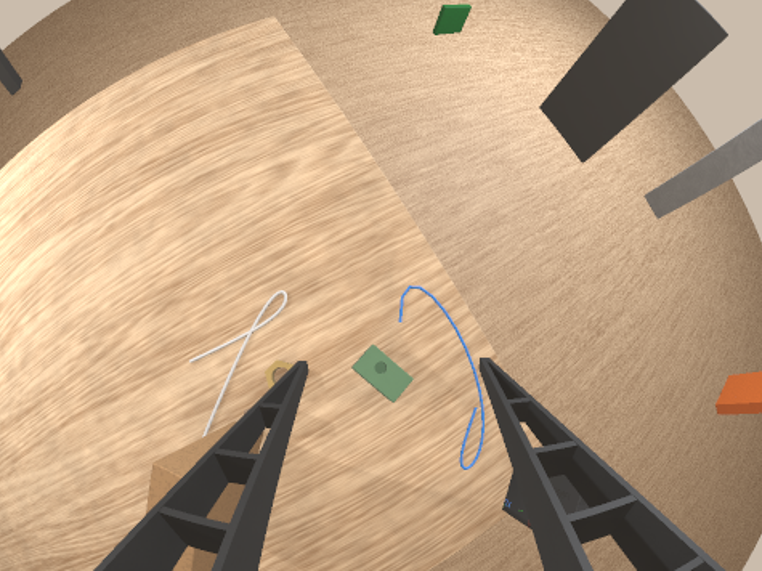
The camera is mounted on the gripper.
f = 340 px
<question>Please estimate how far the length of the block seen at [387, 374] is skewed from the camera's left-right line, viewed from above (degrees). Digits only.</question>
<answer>41</answer>
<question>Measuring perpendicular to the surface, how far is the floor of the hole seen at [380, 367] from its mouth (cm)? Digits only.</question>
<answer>0.9</answer>
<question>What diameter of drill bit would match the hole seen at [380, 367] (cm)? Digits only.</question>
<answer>1.5</answer>
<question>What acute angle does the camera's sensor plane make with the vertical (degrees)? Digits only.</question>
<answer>74</answer>
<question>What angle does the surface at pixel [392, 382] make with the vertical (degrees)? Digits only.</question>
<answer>89</answer>
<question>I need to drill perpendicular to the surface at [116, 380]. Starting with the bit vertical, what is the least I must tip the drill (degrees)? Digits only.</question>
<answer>0</answer>
